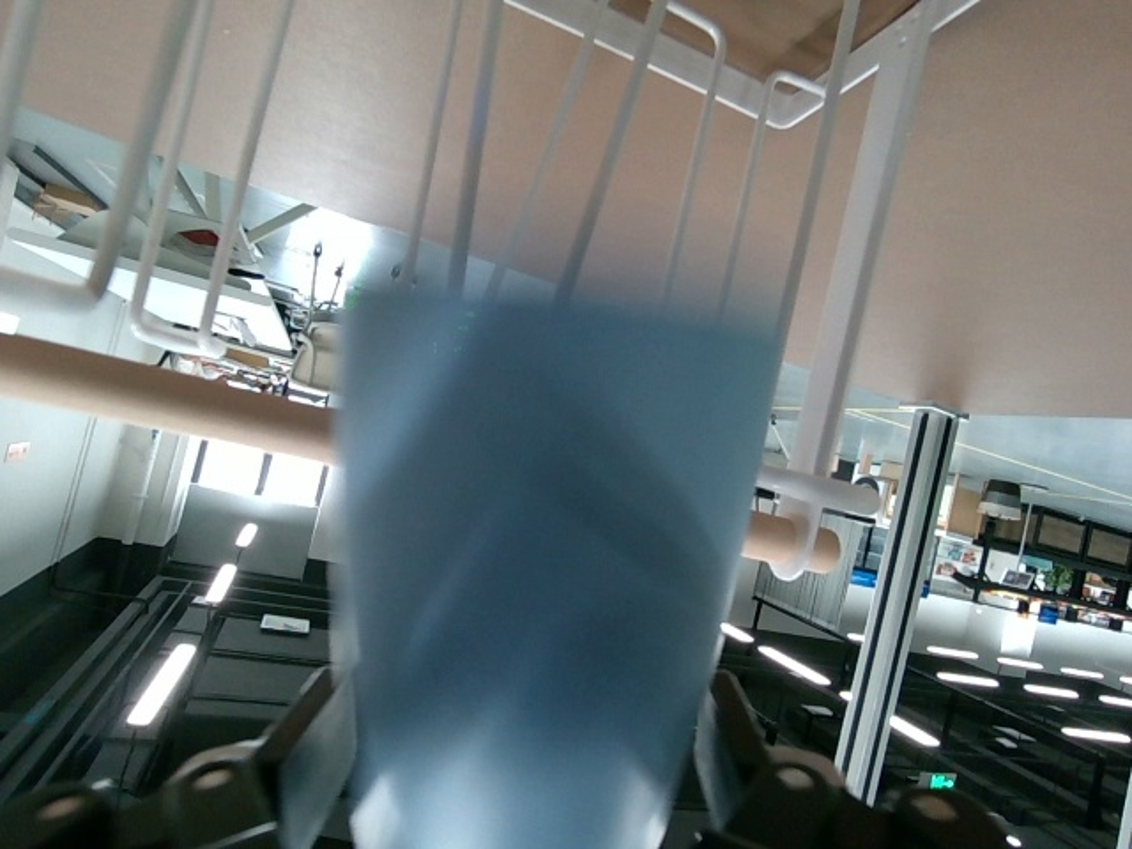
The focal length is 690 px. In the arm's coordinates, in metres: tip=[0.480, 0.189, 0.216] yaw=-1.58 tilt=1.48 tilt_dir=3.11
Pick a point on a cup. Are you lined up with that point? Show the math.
Cup: pixel (547, 565)
Going straight down, the gripper lands: above the picture
Error right in the picture ≈ -0.003 m
Error up in the picture ≈ 0.049 m (measured parallel to the ground, though from here the point appears below the landing spot)
Picture right, in the arm's axes = (cos(yaw), sin(yaw)) = (cos(-1.58), sin(-1.58)) = (-0.009, -1.000)
Picture up, in the arm's axes = (-sin(yaw), cos(yaw)) = (1.000, -0.009)
Move = error right × picture right + error up × picture up = -0.003 × (-0.009, -1.000) + 0.049 × (1.000, -0.009) = (0.049, 0.003) m
New position = tip + move = (0.480, 0.189) + (0.049, 0.003) = (0.529, 0.192) m
Distance to move = √(0.049² + 0.003²) = 0.049 m
Lined up (within 0.02 m)? 0.049 ≥ 0.02, so no
